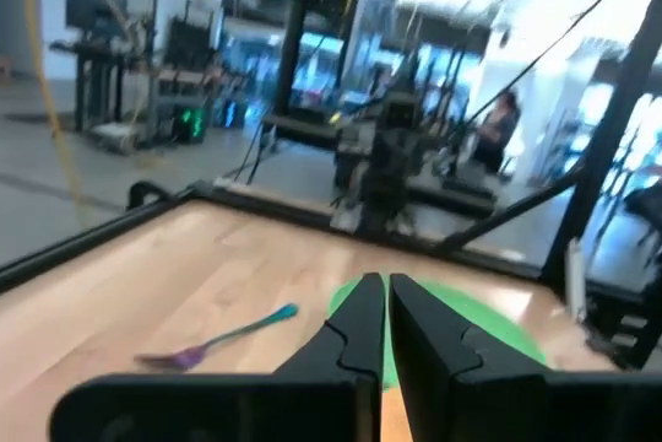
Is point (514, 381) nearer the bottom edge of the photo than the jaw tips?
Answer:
yes
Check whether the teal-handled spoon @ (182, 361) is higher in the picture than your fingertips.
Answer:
no
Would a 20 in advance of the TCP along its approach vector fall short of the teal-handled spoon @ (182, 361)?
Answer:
no
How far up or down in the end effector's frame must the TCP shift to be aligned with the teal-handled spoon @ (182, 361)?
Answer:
7.3 in down
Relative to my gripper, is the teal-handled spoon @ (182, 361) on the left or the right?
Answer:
left
